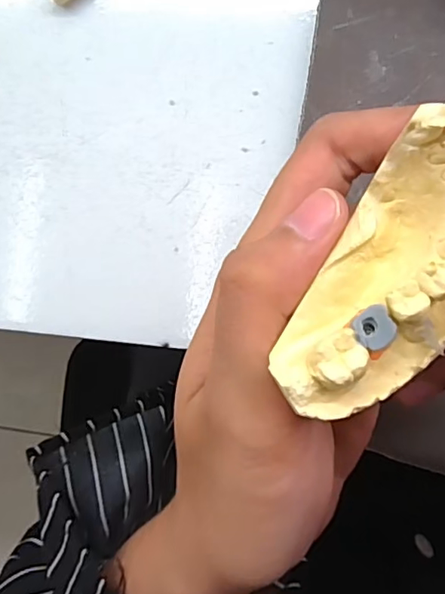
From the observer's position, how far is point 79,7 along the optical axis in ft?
0.591

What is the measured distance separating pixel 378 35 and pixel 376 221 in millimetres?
90

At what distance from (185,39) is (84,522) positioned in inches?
7.63

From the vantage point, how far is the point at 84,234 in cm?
18.7

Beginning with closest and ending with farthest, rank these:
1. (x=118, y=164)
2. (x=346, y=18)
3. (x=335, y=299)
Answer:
1. (x=335, y=299)
2. (x=346, y=18)
3. (x=118, y=164)

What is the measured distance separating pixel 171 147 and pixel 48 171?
4.5cm

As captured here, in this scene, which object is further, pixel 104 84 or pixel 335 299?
pixel 104 84

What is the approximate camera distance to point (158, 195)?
181 millimetres

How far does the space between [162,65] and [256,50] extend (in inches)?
1.32

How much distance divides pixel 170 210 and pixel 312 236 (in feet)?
0.265

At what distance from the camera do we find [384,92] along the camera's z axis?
163 mm

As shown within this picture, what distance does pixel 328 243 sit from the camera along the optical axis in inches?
4.37

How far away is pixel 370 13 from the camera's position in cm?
16.0

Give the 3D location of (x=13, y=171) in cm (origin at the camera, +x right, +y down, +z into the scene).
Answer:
(-7.5, -4.6, 18.8)

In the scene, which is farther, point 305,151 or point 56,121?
point 56,121

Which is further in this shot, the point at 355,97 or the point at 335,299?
the point at 355,97

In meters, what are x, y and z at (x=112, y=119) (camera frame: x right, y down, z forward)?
(-0.039, -0.063, 0.181)

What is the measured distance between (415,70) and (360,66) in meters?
0.018

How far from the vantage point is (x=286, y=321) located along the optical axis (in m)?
0.111

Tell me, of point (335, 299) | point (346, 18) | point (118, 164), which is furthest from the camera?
point (118, 164)

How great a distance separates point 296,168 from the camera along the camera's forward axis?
124 millimetres

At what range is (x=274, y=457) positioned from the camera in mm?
118

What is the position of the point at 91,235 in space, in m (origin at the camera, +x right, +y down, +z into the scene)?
(-0.046, -0.022, 0.186)
